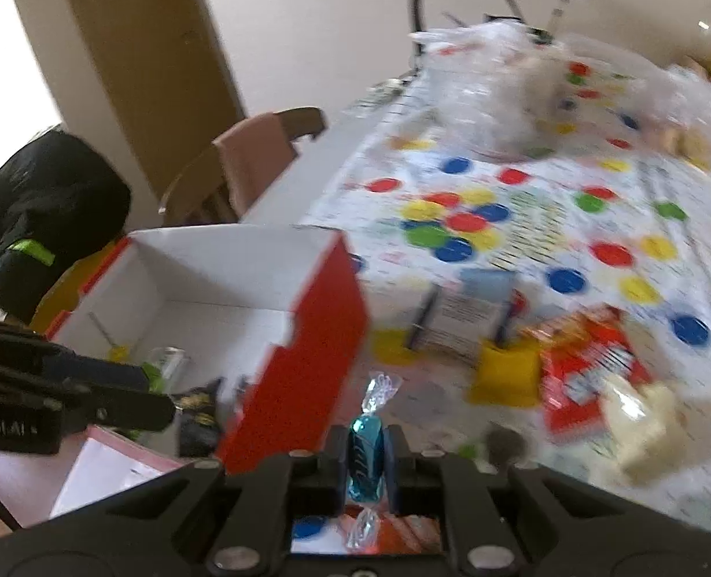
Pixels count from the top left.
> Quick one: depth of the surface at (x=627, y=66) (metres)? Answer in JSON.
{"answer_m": 0.467}
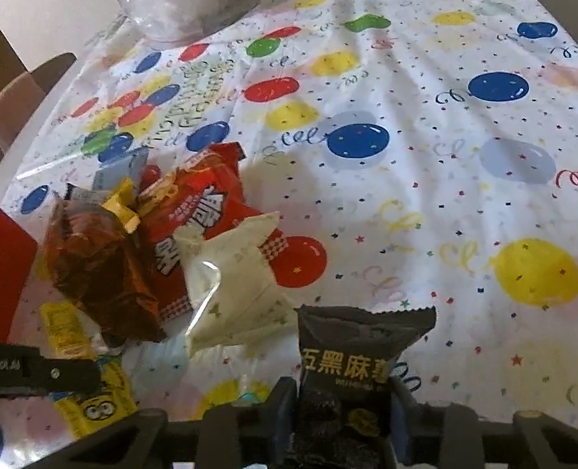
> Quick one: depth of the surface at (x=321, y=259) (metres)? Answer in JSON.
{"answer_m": 0.241}
